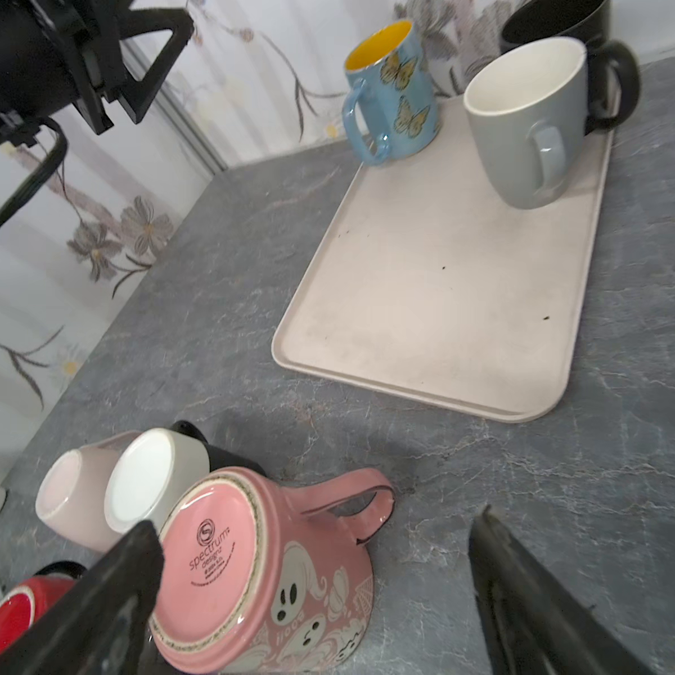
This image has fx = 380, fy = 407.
Which direction, as seen by the camera, would carry the blue butterfly mug toward the black handle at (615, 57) rather than away from it: left or right?
(a) left
(b) right
-> (b)
To tow the black handle over to the blue butterfly mug, which way should the robot drag it, right or left?
(a) right
(b) left
-> (b)
